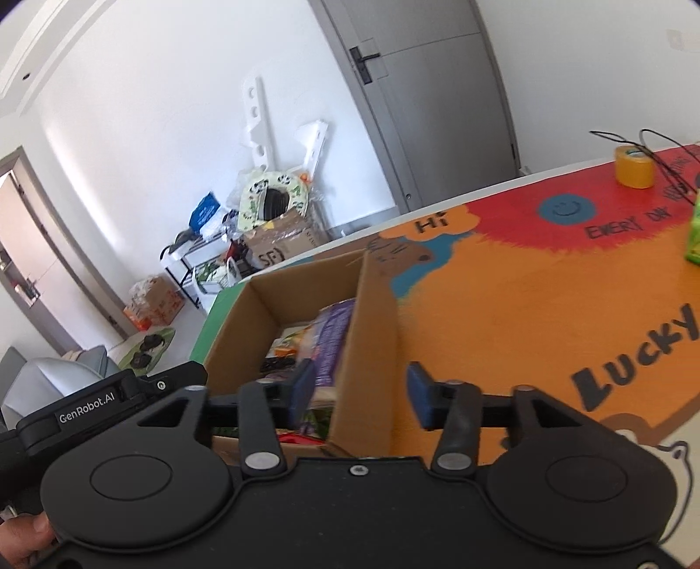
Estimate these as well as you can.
Input: At which pixel can you see the purple packet, and how far away, in millimetres?
Output: (333, 337), 275 mm
